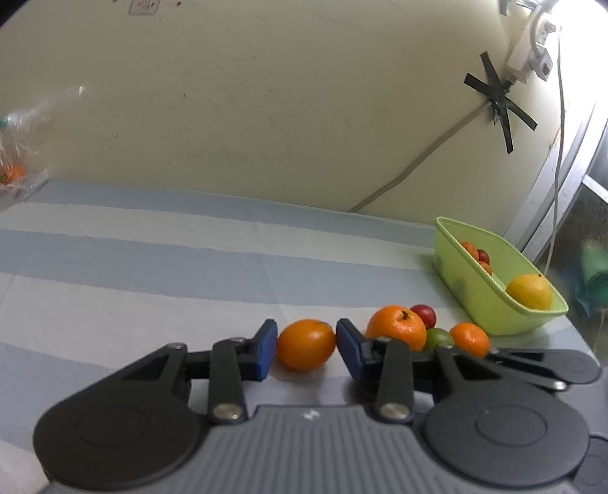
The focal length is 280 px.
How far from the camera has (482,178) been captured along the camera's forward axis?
0.439 m

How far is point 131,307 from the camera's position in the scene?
158 mm

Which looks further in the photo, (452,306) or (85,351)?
(452,306)

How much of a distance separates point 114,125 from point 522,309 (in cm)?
45.7

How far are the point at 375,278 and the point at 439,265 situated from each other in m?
0.103

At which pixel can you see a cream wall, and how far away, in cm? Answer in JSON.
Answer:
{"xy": [266, 114], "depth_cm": 29.0}

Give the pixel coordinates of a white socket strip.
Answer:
(530, 53)

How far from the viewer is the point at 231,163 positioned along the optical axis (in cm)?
31.6

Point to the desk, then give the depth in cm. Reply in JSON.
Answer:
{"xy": [152, 266], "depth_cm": 19.5}

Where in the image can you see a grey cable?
(417, 162)

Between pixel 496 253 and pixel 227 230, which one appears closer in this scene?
pixel 227 230

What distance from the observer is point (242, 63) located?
0.243m

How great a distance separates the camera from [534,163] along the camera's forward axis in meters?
0.450

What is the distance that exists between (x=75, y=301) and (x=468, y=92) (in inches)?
20.42

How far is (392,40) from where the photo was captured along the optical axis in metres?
0.256

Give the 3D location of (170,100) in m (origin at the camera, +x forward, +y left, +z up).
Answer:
(0.244, 0.153, 0.175)

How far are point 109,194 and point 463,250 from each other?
39.0cm

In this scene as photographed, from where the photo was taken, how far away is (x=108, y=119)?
0.228m

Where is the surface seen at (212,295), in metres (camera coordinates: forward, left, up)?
(0.192, 0.070, -0.024)

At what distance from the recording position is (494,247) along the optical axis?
0.372 m

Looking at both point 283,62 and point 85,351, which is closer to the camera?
point 85,351
